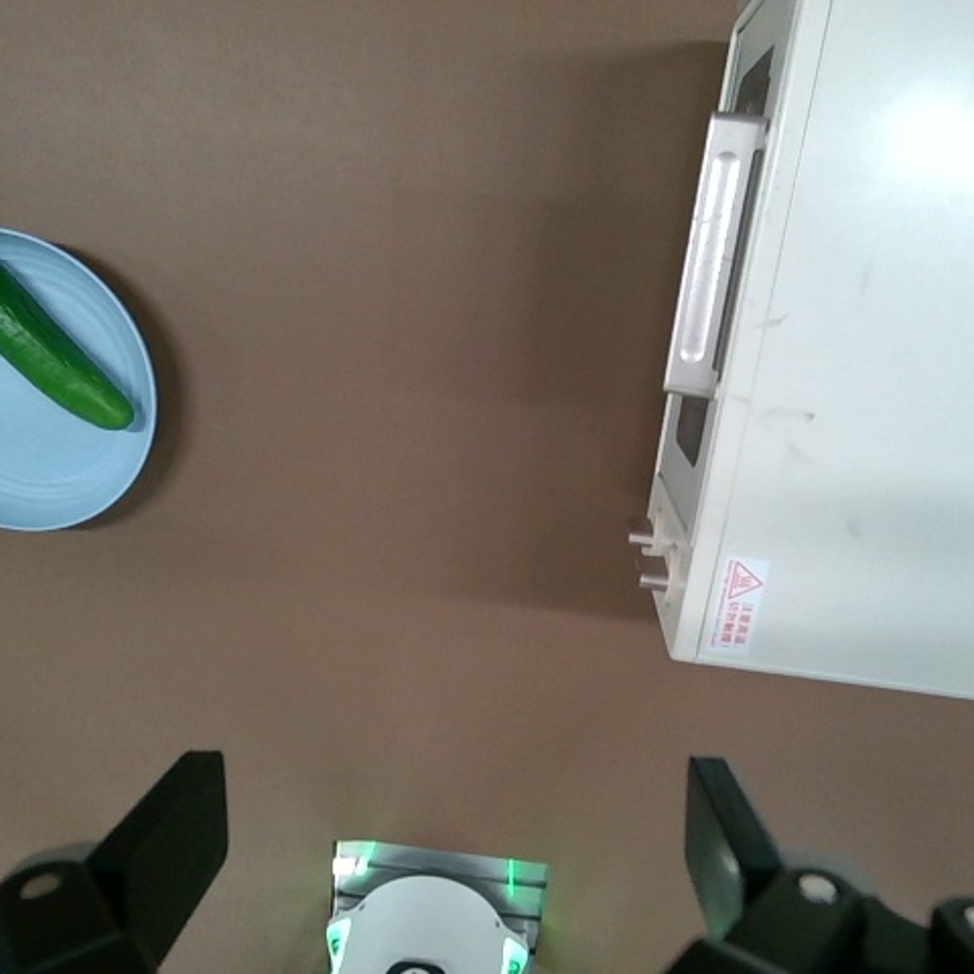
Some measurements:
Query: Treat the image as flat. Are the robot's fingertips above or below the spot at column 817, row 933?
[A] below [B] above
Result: [B] above
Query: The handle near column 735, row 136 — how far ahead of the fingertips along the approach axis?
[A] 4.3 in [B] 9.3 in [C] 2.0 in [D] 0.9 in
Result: [B] 9.3 in
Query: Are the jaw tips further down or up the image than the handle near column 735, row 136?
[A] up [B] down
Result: [B] down
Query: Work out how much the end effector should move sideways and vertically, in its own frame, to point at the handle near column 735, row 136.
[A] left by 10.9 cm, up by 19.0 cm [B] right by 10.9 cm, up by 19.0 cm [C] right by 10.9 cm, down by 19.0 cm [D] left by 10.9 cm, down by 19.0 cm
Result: [B] right by 10.9 cm, up by 19.0 cm
